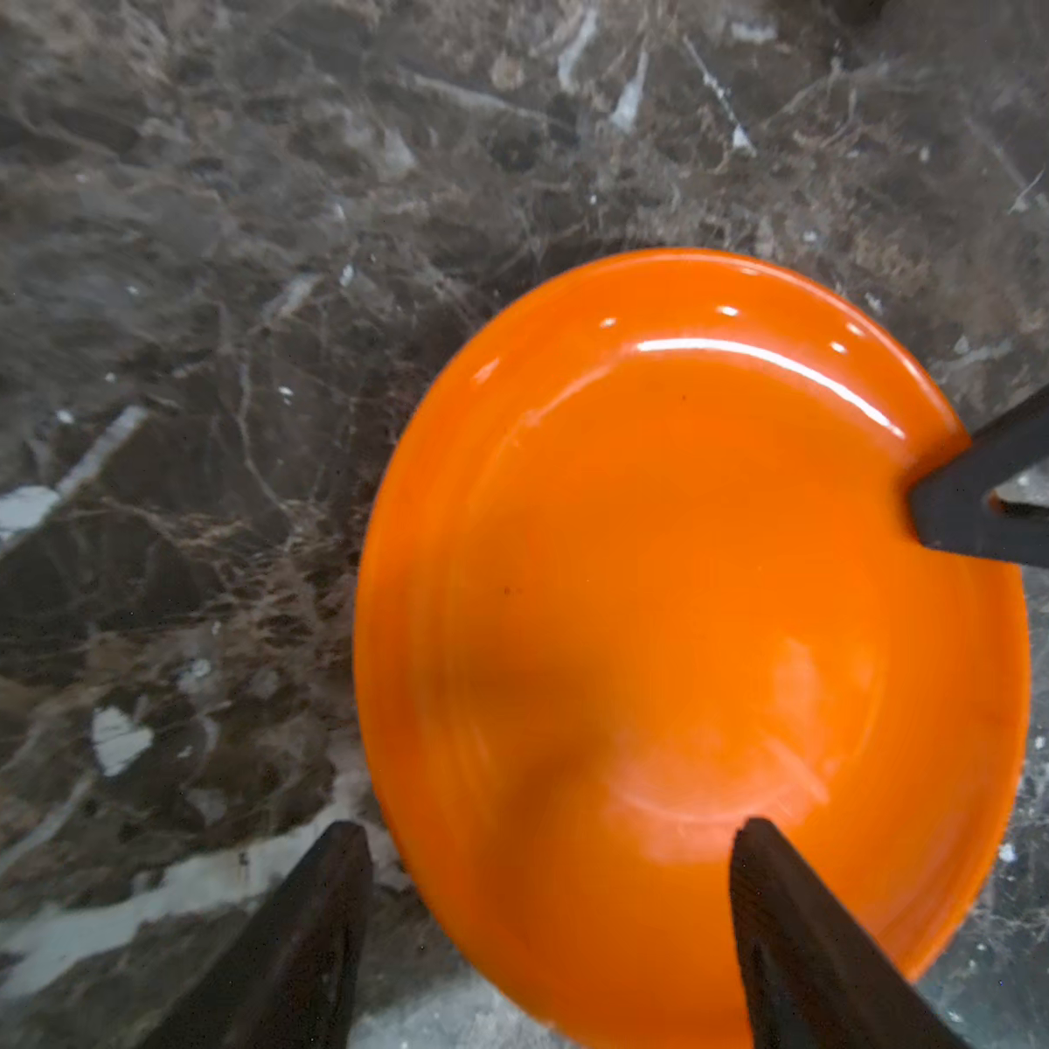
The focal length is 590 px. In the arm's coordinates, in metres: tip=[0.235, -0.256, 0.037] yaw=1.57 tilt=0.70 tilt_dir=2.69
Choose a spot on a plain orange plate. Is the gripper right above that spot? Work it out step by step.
Plain orange plate: pixel (667, 635)
Where the gripper would land: (505, 826)
Offset right in the image: about 0.038 m
Offset up in the image: about 0.033 m
Image right, in the arm's axes = (cos(yaw), sin(yaw)) = (cos(1.57), sin(1.57)) = (0.001, 1.000)
Image up, in the arm's axes = (-sin(yaw), cos(yaw)) = (-1.000, 0.001)
Move = offset right * image right + offset up * image up = 0.038 * (0.001, 1.000) + 0.033 * (-1.000, 0.001) = (-0.033, 0.038) m
New position = tip + move = (0.235, -0.256) + (-0.033, 0.038) = (0.202, -0.218) m
Distance to move = sqrt((-0.033)^2 + 0.038^2) = 0.050 m
Lined up (within 0.02 m)? 0.050 >= 0.02, so no
